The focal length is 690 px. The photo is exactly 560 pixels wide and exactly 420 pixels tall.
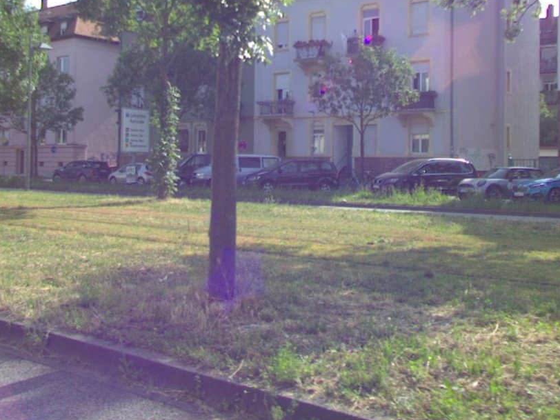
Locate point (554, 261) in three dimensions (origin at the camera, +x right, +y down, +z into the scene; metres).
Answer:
(3.74, 0.67, 9.59)

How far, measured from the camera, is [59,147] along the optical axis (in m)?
60.3

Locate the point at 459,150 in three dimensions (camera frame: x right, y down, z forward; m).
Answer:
(9.92, -3.25, 38.05)

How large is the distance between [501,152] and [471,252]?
113 feet

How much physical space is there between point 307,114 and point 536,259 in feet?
115

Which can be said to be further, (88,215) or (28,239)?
(88,215)

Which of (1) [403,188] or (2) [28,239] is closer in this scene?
(2) [28,239]

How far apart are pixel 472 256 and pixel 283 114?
36079 mm

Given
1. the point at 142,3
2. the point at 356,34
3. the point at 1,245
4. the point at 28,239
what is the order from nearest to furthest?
1. the point at 1,245
2. the point at 28,239
3. the point at 142,3
4. the point at 356,34

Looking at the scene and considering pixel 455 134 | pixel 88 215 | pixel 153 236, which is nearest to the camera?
pixel 153 236

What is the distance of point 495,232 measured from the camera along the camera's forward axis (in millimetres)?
13695

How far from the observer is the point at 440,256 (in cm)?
993

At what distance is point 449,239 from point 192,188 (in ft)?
74.0

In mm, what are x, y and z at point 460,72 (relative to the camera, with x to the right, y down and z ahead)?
(9974, -7398, 37736)

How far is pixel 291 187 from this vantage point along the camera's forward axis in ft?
95.6

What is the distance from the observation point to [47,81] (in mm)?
46115

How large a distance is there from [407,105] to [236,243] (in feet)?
67.6

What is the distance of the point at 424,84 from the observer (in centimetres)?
3955

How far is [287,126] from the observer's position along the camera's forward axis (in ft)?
146

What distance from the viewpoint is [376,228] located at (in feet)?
47.5

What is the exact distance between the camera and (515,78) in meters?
43.8

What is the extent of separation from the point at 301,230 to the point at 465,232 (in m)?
3.19

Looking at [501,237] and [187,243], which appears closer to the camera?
[187,243]
